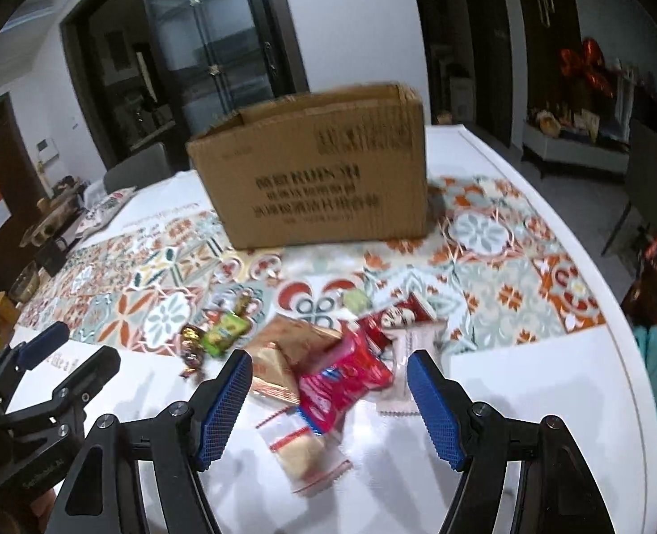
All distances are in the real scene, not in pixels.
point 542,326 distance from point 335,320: 0.187 metres
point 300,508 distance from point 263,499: 0.027 metres
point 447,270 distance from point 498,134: 3.017 metres
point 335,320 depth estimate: 0.236 metres
